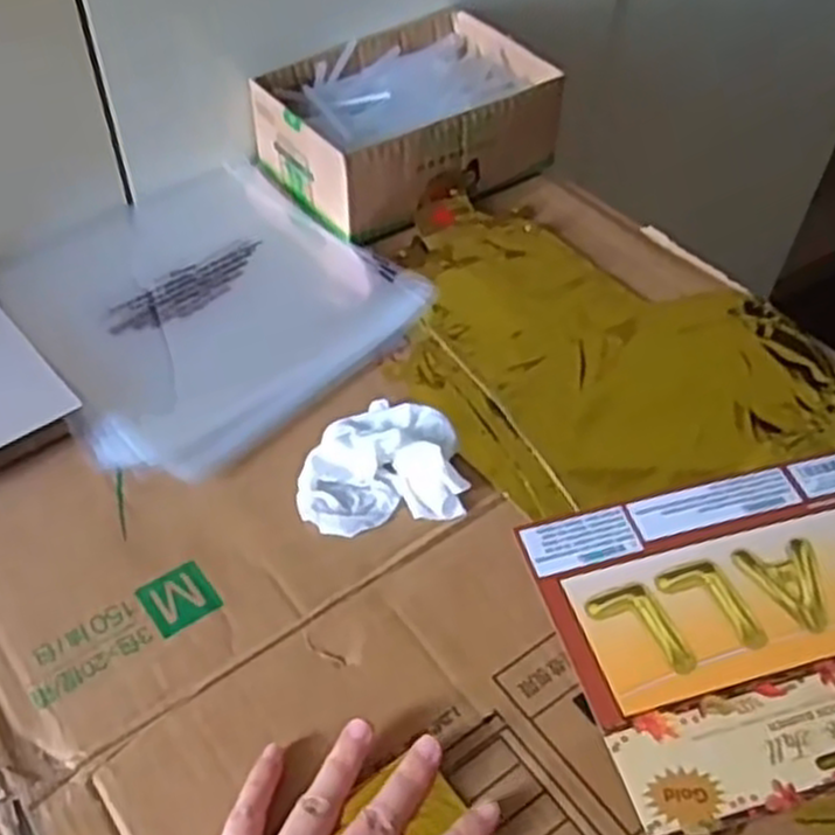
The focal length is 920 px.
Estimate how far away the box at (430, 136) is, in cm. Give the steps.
Edge pixels: (270, 174), (556, 66)
Real span ≈ 21.8 cm
Apparent span = √((556 − 270)² + (174 − 66)²) = 306 px
Depth = focal length × real span / apparent span = 920 × 21.8 / 306 = 65.5 cm
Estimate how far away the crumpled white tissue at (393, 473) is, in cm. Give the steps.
Edge pixels: (296, 484), (470, 484)
Real span ≈ 9.4 cm
Apparent span = 470 − 296 = 174 px
Depth = focal length × real span / apparent span = 920 × 9.4 / 174 = 49.7 cm
